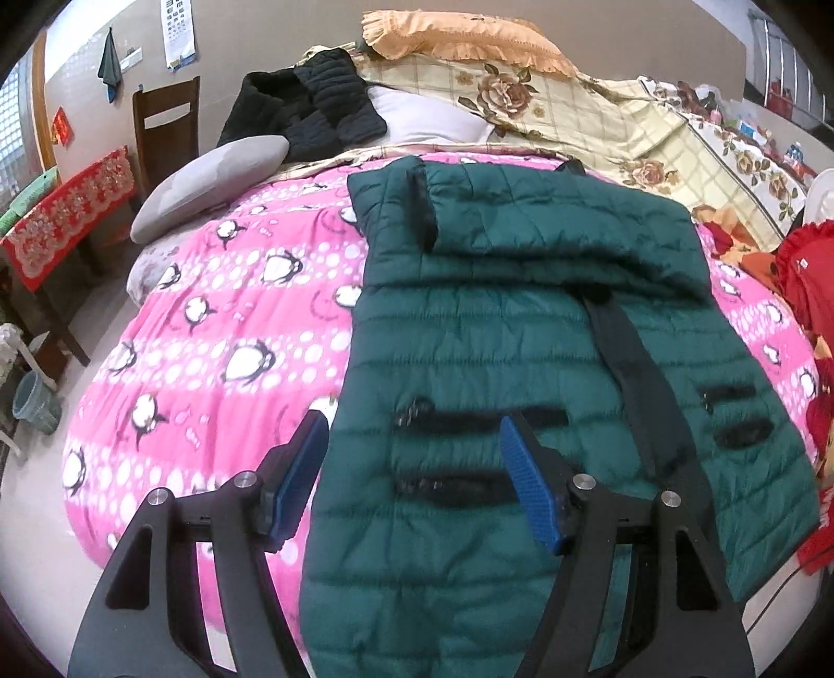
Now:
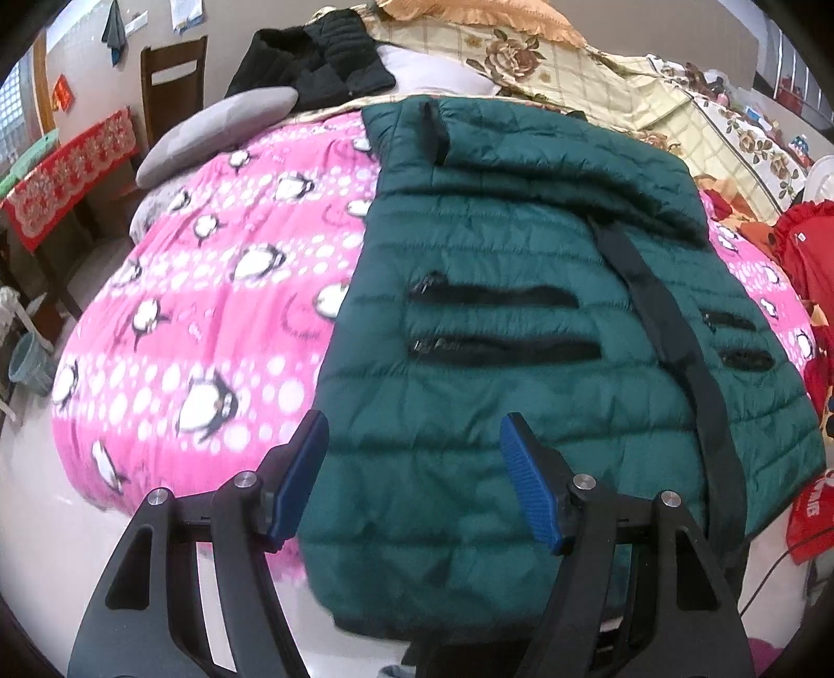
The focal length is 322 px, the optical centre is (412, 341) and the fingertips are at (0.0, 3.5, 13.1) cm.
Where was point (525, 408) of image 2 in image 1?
[502, 549]
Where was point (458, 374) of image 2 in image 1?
[441, 514]
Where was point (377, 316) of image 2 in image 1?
[364, 451]
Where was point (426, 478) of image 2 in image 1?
[410, 607]
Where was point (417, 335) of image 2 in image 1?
[402, 474]
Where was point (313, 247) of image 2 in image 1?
[302, 348]
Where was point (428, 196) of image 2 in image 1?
[417, 289]
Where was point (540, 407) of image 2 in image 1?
[518, 546]
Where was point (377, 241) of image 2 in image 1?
[363, 357]
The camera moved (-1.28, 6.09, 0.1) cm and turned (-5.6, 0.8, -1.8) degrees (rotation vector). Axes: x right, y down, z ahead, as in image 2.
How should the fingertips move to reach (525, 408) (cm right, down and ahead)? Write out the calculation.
Match in image 1: (502, 549)
Lens distortion: too large to triangulate
Depth by eye ≈ 14.2 cm
Right of the camera ≈ 5.3 cm
Down from the camera ≈ 3.1 cm
From the fingertips = (right, down, depth) - fingertips = (5.3, 3.1, 14.2) - (0.0, 3.5, 13.1) = (5.3, -0.4, 1.1) cm
Between the fingers? no
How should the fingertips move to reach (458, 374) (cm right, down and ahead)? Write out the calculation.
Match in image 1: (441, 514)
Lens distortion: too large to triangulate
Depth by eye ≈ 16.1 cm
Right of the camera = (x - centre x) × depth / focal length = (458 - 412) × 16.1 / 322 = 2.3 cm
Down from the camera = (y - centre y) × depth / focal length = (374 - 341) × 16.1 / 322 = 1.7 cm
From the fingertips = (right, down, depth) - fingertips = (2.3, 1.7, 16.1) - (0.0, 3.5, 13.1) = (2.3, -1.8, 3.0) cm
Between the fingers? no
